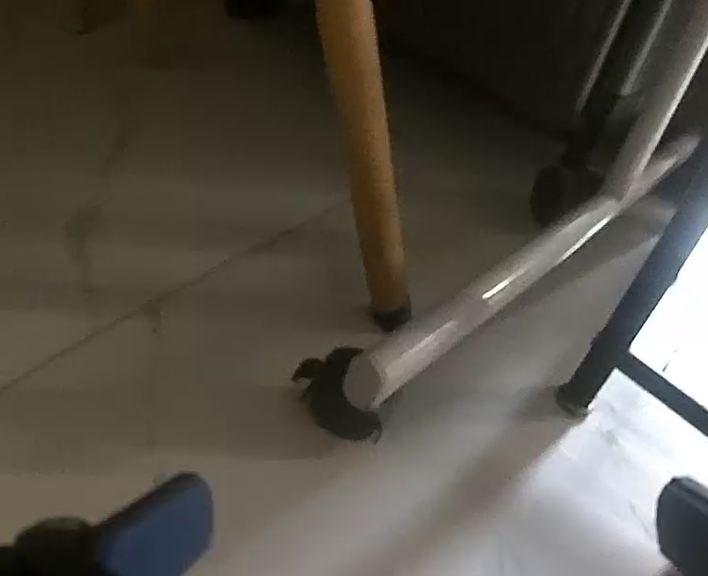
the camera and the point at x=3, y=212 less than 59 cm apart? (yes/no)

Yes.

What's the camera's distance to the point at x=581, y=230?

44 cm.

How much distance separates the camera from the point at x=31, y=375?

35 cm.

Depth of the point at x=543, y=309 from the viewer?

49 cm.

